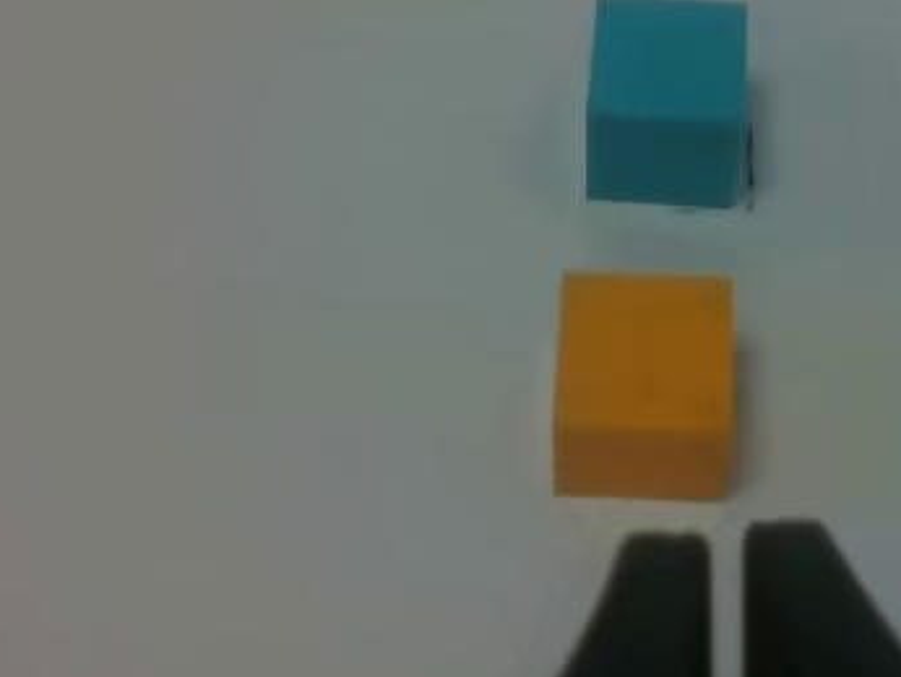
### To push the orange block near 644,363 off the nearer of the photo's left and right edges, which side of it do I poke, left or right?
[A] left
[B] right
A

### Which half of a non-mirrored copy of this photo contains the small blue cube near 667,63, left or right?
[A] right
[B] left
A

